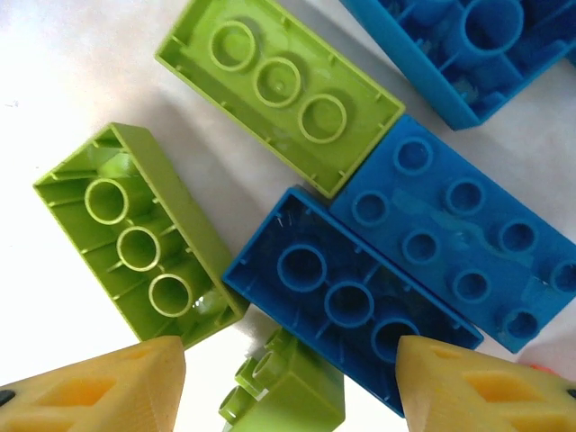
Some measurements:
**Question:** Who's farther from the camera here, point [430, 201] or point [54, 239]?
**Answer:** Point [54, 239]

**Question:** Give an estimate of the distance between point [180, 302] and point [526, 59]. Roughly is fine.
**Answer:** 11 centimetres

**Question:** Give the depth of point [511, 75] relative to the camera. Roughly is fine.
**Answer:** 8 centimetres

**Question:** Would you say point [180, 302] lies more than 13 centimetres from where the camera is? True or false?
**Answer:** False

